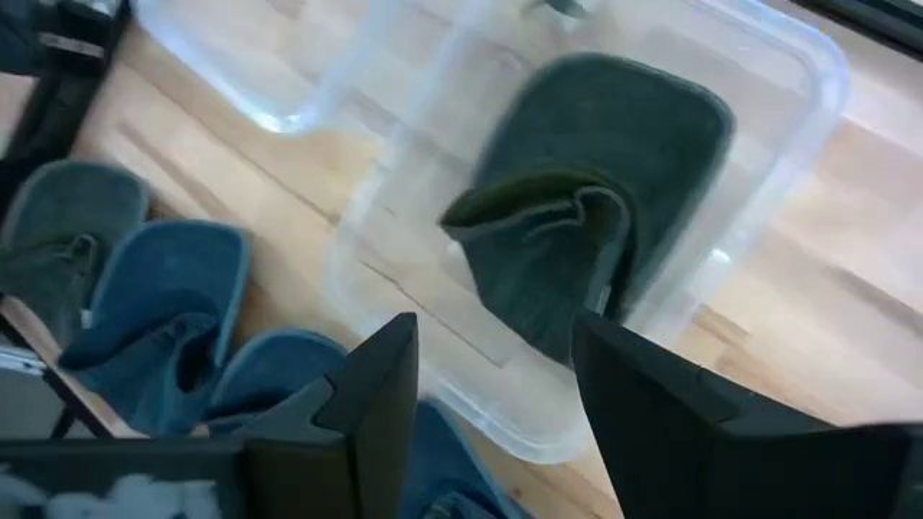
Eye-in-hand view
If the gripper moves 670 millimeters in the direction it points, is it still short of the bin @ <433, 325>, or not? Nope
so is the bin @ <433, 325> left of the tool tip or what Yep
